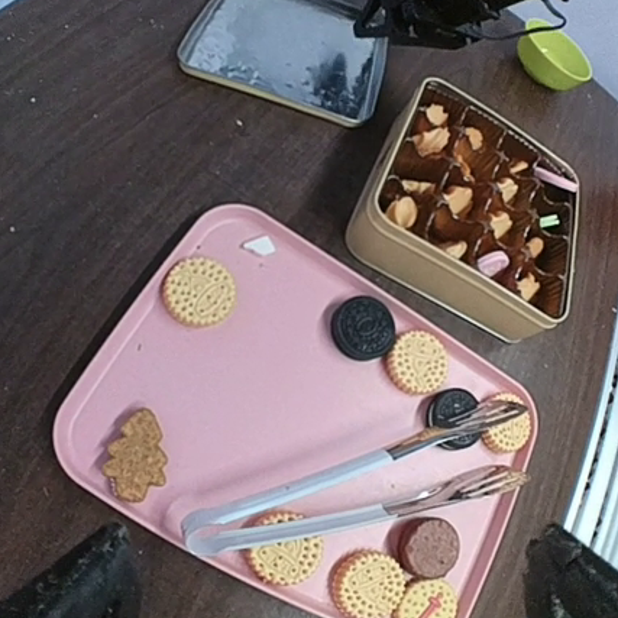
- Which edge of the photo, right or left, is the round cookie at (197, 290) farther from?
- Right.
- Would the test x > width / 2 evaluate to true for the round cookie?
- No.
